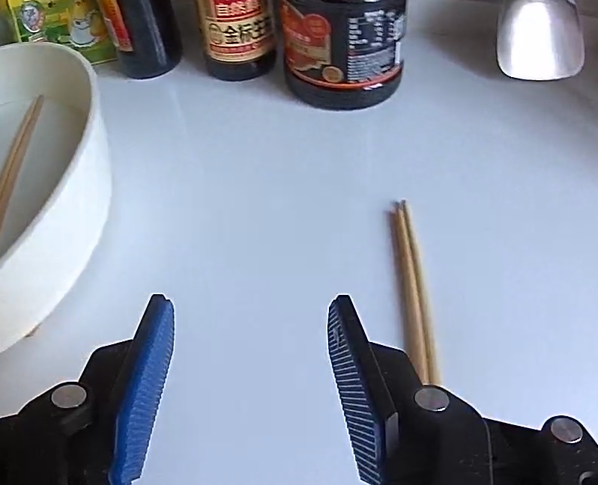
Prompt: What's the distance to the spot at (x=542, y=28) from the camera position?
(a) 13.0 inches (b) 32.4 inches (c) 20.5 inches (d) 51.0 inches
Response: a

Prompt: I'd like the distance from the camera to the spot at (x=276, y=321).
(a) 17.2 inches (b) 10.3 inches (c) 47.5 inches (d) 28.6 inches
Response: b

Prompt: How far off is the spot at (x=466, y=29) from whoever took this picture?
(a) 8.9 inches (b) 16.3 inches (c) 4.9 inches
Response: b

